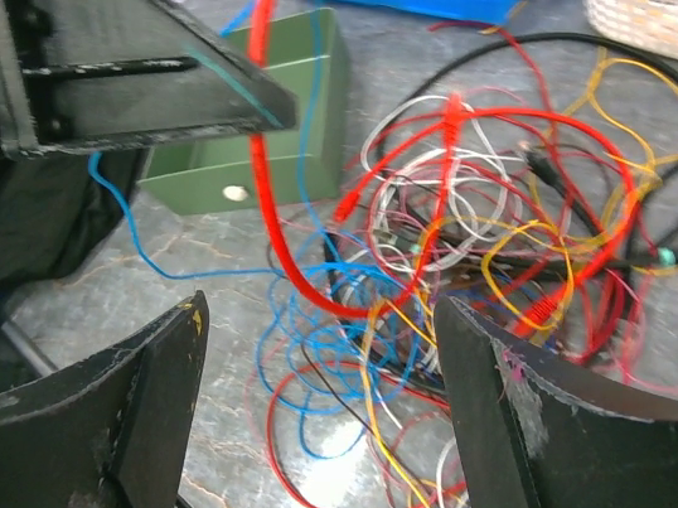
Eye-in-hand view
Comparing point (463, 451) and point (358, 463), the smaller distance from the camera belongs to point (463, 451).
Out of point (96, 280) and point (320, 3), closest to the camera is point (96, 280).
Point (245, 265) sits 46 cm from the camera.
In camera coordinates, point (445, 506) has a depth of 33 cm.
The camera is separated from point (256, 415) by 40 cm.
